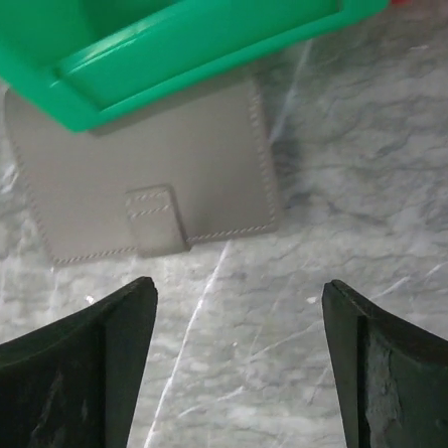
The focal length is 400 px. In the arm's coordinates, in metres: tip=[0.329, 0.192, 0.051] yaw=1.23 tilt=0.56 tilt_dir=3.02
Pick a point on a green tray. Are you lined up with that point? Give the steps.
Green tray: at (91, 60)
Spot straight below the gripper: (260, 245)
Offset right in the picture ~ -0.049 m
Offset up in the picture ~ 0.077 m
Picture right, in the arm's axes = (cos(yaw), sin(yaw)) = (cos(1.23), sin(1.23)) = (0.334, 0.942)
Picture up, in the arm's axes = (-sin(yaw), cos(yaw)) = (-0.942, 0.334)
Move = offset right * picture right + offset up * picture up = -0.049 * (0.334, 0.942) + 0.077 * (-0.942, 0.334) = (-0.089, -0.020) m
Target = tip + move = (0.329, 0.192) + (-0.089, -0.020) = (0.240, 0.172) m
Distance to move = sqrt((-0.089)**2 + (-0.020)**2) = 0.091 m
Lined up (within 0.02 m)? 0.091 >= 0.02, so no
